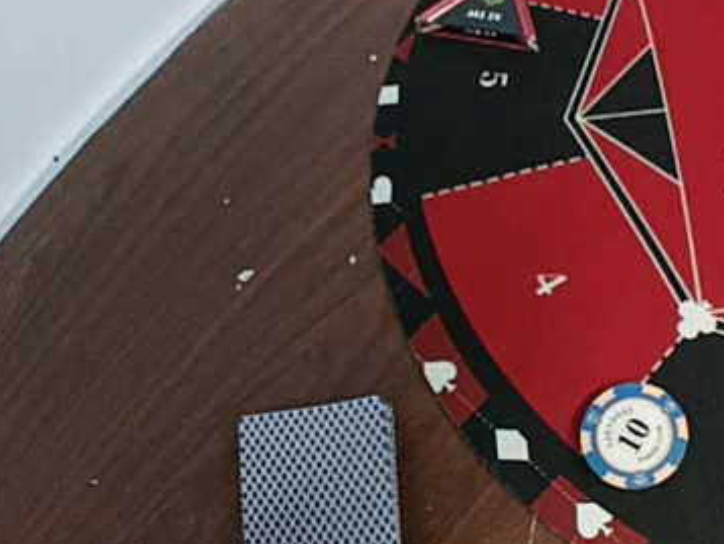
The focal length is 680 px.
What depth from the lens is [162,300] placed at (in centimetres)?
34.0

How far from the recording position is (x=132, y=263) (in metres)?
0.357

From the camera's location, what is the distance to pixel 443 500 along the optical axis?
9.94 inches

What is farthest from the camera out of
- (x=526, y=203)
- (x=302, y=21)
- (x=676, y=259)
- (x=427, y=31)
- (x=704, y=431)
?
(x=302, y=21)

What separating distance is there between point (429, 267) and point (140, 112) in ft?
0.750

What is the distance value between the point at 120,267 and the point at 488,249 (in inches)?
7.87

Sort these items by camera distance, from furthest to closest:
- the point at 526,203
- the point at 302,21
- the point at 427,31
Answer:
the point at 302,21
the point at 427,31
the point at 526,203

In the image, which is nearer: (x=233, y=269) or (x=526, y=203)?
(x=526, y=203)

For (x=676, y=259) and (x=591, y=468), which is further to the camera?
(x=676, y=259)

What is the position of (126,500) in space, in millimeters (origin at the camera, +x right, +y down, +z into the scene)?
(-112, 107, 298)

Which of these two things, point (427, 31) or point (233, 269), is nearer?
point (233, 269)

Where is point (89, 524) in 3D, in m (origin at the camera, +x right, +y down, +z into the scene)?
(-0.133, 0.122, 0.299)

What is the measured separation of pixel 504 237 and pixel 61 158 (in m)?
0.304

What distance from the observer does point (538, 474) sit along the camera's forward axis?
0.794 ft

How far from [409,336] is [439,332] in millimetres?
13

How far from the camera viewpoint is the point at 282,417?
0.273 metres

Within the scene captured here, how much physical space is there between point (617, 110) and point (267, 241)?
0.179 meters

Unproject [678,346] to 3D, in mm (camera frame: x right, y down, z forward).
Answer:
(122, 30, 243)

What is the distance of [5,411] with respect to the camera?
347 mm

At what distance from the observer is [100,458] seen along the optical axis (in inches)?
12.29

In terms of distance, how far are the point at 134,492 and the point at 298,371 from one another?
100mm

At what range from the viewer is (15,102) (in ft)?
1.300

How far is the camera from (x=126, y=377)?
32.7cm
